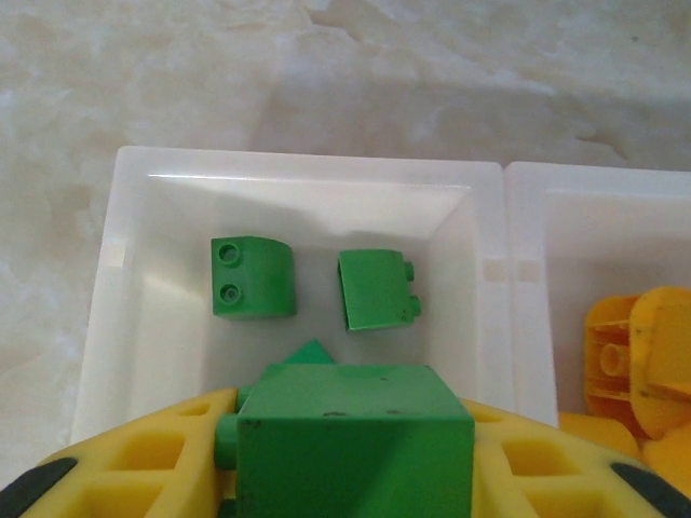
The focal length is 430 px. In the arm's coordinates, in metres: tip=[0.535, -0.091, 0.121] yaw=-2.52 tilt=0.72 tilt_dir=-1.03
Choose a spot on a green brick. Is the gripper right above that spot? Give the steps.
Green brick: pixel (356, 426)
Where the gripper would land: (341, 417)
Gap right in the picture ≈ -0.001 m
Gap up in the picture ≈ 0.002 m
Picture right, in the arm's axes = (cos(yaw), sin(yaw)) = (cos(-2.52), sin(-2.52)) = (-0.813, -0.582)
Picture up, in the arm's axes = (-sin(yaw), cos(yaw)) = (0.582, -0.813)
Move = gap right · picture right + gap up · picture up = -0.001 · (-0.813, -0.582) + 0.002 · (0.582, -0.813) = (0.002, -0.001) m
Target = tip + move = (0.535, -0.091) + (0.002, -0.001) = (0.537, -0.092) m
Length of the move = √(0.002² + (-0.001)²) = 0.002 m
Lined up (within 0.02 m)? 0.002 < 0.02, so yes
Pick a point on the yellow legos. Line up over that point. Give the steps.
Yellow legos: pixel (637, 345)
Where the gripper would land: (341, 417)
Gap right in the picture ≈ 0.120 m
Gap up in the picture ≈ 0.020 m
Picture right, in the arm's axes = (cos(yaw), sin(yaw)) = (cos(-2.52), sin(-2.52)) = (-0.813, -0.582)
Picture up, in the arm's axes = (-sin(yaw), cos(yaw)) = (0.582, -0.813)
Move = gap right · picture right + gap up · picture up = 0.120 · (-0.813, -0.582) + 0.020 · (0.582, -0.813) = (-0.086, -0.086) m
Target = tip + move = (0.535, -0.091) + (-0.086, -0.086) = (0.449, -0.177) m
Length of the move = √((-0.086)² + (-0.086)²) = 0.122 m
Lined up before moving (within 0.02 m)? 0.122 ≥ 0.02, so no
